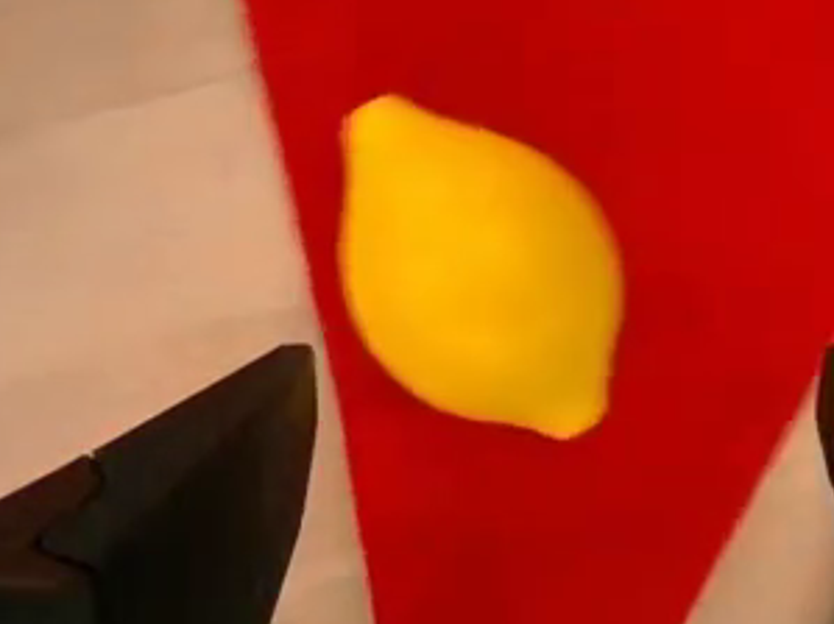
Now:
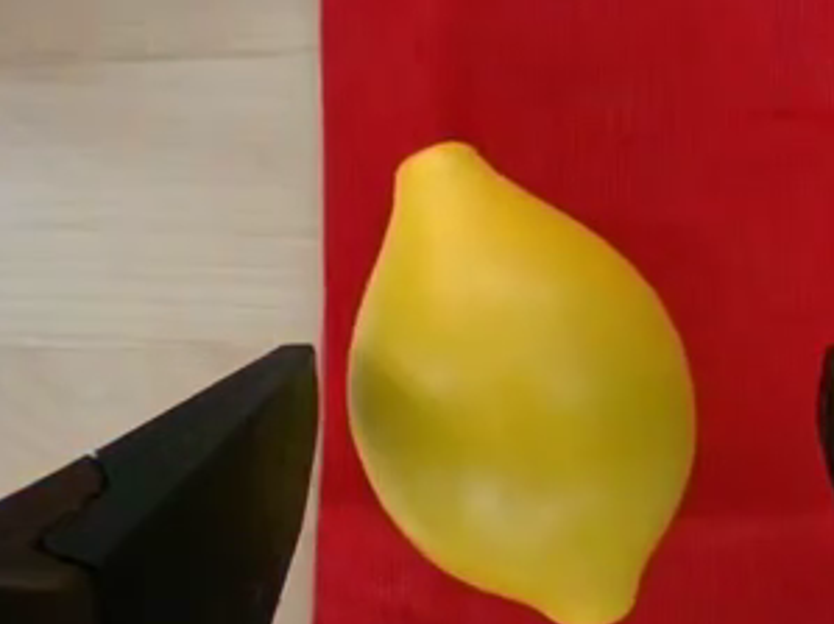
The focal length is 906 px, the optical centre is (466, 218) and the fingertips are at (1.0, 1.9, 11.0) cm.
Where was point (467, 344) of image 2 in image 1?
[431, 230]
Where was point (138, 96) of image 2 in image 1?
[99, 141]
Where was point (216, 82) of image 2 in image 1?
[166, 113]
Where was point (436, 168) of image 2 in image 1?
[377, 113]
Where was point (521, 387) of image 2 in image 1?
[478, 248]
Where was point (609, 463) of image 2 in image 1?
[560, 301]
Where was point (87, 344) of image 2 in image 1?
[107, 352]
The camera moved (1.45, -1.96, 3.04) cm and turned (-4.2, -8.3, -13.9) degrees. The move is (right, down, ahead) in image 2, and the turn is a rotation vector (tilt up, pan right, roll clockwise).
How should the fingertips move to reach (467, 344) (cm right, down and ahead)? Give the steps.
In image 1: (431, 230)
Lens distortion: small
With the camera's turn undone = (431, 230) rotated by (4.2, 8.3, 13.9) degrees = (568, 171)
Shift in y = 171 − 344 = -173 px
Pixels from centre = 171 − 218 = -47 px
Depth = (focal length × move down − pixels from centre × move ahead) / shift = (906 × (-1.96) − (-47) × 3.04) / (-173) = (-1775.76 − (-142.88)) / (-173) = -1632.88 / (-173) = 9.4 cm
Right of the camera = (x − centre x) × depth / focal length = (467 − 466) × 9.4 / 906 = 0.0 cm
Down from the camera = (y − centre y) × depth / focal length = (344 − 218) × 9.4 / 906 = 1.3 cm
Offset = (right, down, depth) − fingertips = (0.0, 1.3, 9.4) − (1.0, 1.9, 11.0) = (-1.0, -0.6, -1.6) cm
Would closing now pinch that exact spot? maybe
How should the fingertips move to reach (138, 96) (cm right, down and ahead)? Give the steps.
In image 1: (99, 141)
Lens distortion: small
With the camera's turn undone = (99, 141) rotated by (4.2, 8.3, 13.9) degrees = (275, 11)
Shift in x = 275 − 138 = 137 px
Pixels from centre = 275 − 466 = -191 px
Depth = (focal length × move right − pixels from centre × move ahead) / shift = (906 × 1.45 − (-191) × 3.04) / 137 = (1313.7 − (-580.64)) / 137 = 1894.34 / 137 = 13.8 cm
Right of the camera = (x − centre x) × depth / focal length = (138 − 466) × 13.8 / 906 = -5.0 cm
Down from the camera = (y − centre y) × depth / focal length = (96 − 218) × 13.8 / 906 = -1.9 cm
Offset = (right, down, depth) − fingertips = (-5.0, -1.9, 13.8) − (1.0, 1.9, 11.0) = (-6.0, -3.8, 2.8) cm
Would closing now pinch that exact spot? no
